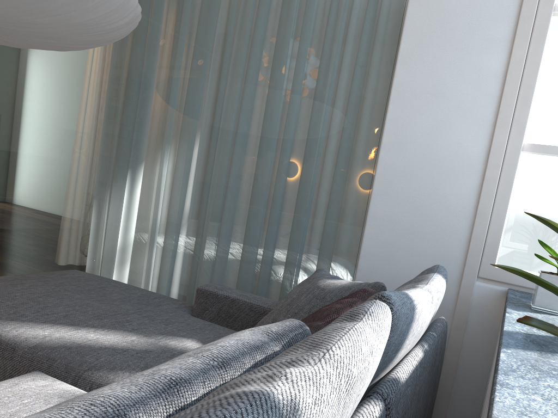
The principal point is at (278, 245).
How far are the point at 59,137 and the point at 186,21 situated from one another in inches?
44.3

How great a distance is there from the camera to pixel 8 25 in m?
1.69

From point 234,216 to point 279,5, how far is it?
1.05m

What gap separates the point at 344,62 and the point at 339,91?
0.13 meters

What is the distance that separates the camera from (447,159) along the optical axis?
2018mm

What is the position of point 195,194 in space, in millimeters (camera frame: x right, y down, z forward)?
(-450, -273, 2595)

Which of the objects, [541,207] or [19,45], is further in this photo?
[541,207]

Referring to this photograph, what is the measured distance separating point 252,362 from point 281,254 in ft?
5.42

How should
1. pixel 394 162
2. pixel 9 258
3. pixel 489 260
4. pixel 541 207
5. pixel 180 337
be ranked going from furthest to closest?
pixel 541 207
pixel 9 258
pixel 394 162
pixel 489 260
pixel 180 337

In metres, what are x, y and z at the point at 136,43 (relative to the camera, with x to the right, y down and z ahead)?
(-0.81, -1.15, 2.74)

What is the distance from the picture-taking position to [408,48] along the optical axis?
207cm

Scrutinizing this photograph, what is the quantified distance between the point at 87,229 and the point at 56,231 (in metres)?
0.27

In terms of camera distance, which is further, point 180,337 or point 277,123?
point 277,123

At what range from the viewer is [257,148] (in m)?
2.42

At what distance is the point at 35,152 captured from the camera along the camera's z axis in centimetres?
315

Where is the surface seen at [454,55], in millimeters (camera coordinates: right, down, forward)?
(727, -784, 1993)

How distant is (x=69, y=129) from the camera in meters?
3.00

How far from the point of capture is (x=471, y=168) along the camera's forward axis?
1.98 metres

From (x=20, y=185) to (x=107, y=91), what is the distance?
95cm

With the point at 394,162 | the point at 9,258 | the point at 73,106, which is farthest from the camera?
the point at 9,258

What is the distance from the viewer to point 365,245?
86.1 inches

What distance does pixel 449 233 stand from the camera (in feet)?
6.64

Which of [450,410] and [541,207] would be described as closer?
[450,410]
